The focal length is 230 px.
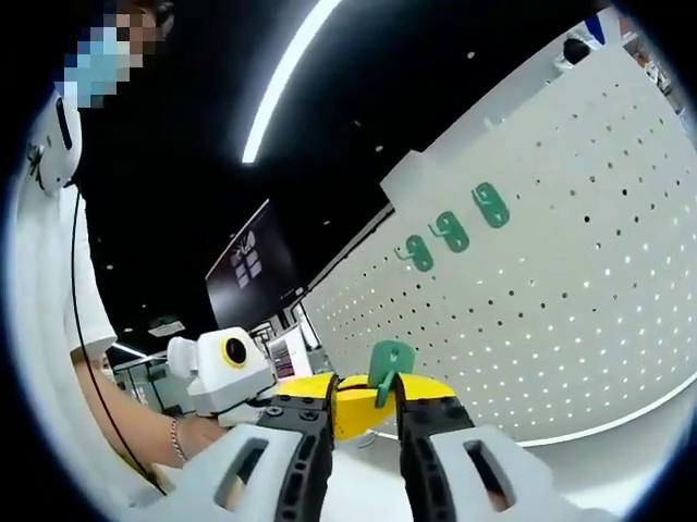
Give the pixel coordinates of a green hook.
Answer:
[389, 364]

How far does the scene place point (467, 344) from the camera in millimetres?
241

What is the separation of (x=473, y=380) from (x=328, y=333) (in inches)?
12.30

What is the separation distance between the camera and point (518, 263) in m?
0.18

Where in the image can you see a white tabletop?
[643,435]

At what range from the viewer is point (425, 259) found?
0.26 meters

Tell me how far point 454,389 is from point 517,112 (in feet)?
1.11

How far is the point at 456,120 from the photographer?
2.38 m

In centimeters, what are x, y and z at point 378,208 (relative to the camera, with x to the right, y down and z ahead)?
(28.2, -97.6, 376.5)

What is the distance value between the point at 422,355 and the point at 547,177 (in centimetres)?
26.6

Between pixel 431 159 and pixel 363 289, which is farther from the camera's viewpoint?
pixel 431 159

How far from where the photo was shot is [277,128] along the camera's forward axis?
2.02 m

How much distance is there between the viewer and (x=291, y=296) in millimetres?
686

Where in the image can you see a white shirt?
(49, 326)

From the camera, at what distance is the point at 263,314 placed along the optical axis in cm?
76.0

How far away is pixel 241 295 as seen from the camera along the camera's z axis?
814 millimetres

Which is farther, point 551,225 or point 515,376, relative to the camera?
point 515,376

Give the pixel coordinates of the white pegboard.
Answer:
(566,294)

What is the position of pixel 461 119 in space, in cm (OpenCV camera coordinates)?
(123.4, -183.2, 223.1)

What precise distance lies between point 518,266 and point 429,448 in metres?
0.20

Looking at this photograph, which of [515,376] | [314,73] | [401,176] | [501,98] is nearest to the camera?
[515,376]
